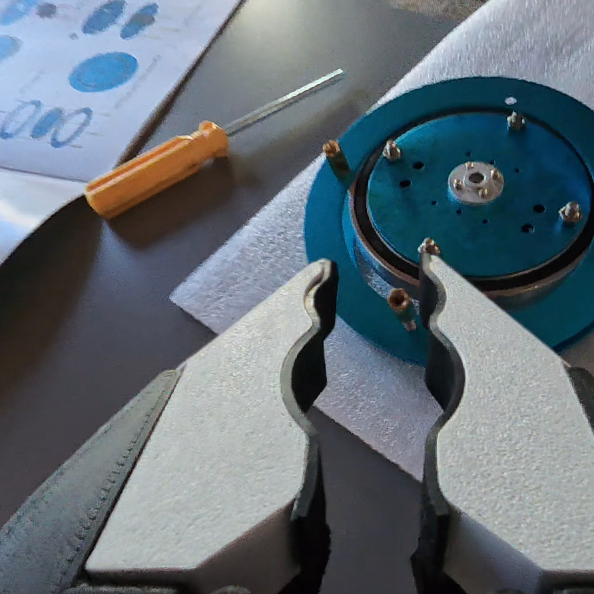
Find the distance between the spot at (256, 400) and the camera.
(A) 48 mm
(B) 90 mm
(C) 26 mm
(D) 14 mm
B
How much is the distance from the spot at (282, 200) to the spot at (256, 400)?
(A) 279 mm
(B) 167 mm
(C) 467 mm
B
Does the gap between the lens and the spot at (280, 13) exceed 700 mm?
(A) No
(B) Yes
A
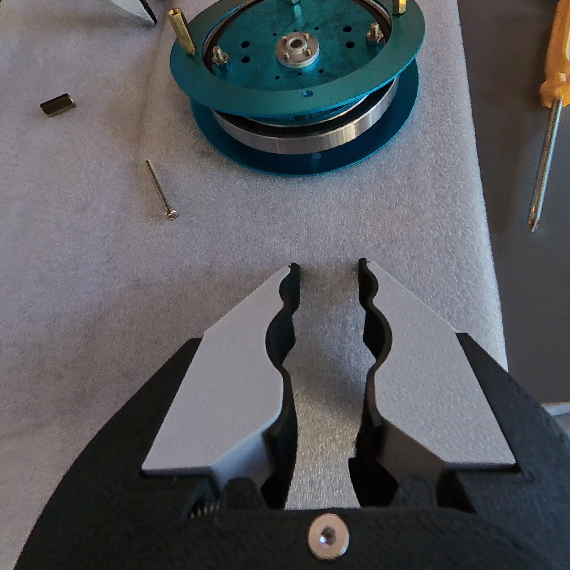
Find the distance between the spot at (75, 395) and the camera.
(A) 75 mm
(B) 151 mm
B
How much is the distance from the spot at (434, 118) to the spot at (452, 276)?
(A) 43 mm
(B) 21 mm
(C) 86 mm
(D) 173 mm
C
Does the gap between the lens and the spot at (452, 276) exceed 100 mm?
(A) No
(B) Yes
B
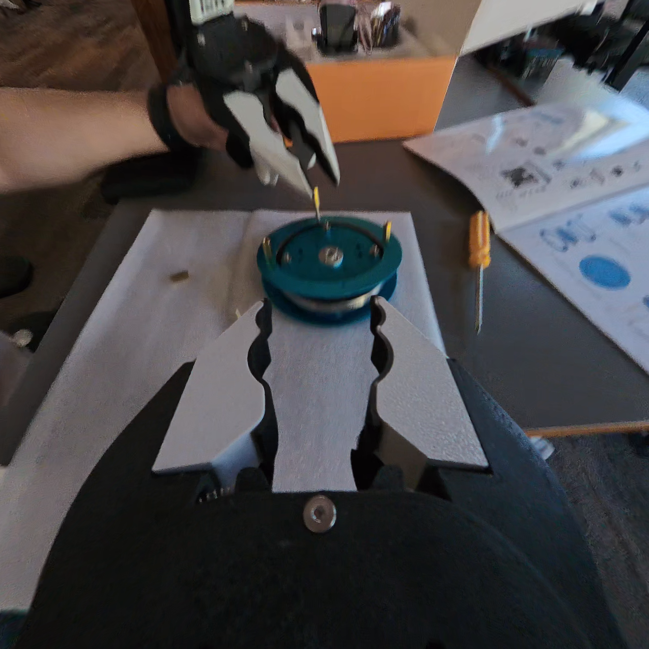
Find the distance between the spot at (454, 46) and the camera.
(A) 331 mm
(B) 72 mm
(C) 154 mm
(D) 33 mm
A
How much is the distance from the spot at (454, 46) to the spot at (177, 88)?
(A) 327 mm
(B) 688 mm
A
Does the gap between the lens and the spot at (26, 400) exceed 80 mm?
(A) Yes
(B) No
A
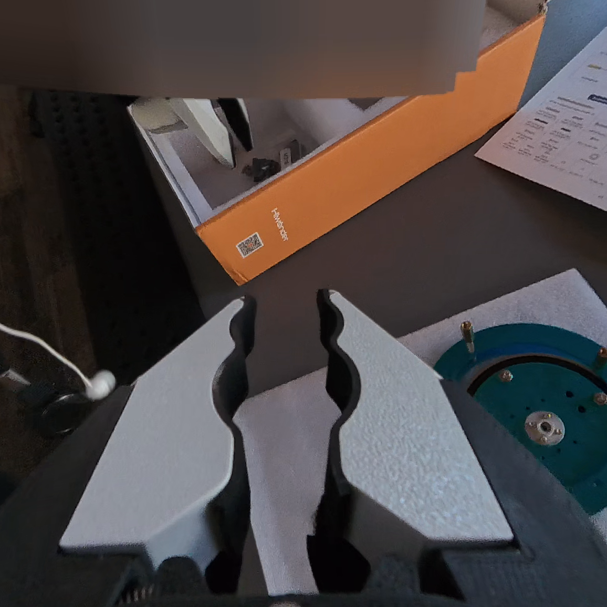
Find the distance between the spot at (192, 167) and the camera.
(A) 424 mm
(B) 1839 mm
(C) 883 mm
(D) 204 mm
A
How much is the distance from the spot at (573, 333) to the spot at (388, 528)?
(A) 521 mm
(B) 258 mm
B
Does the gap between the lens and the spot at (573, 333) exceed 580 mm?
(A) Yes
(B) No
B
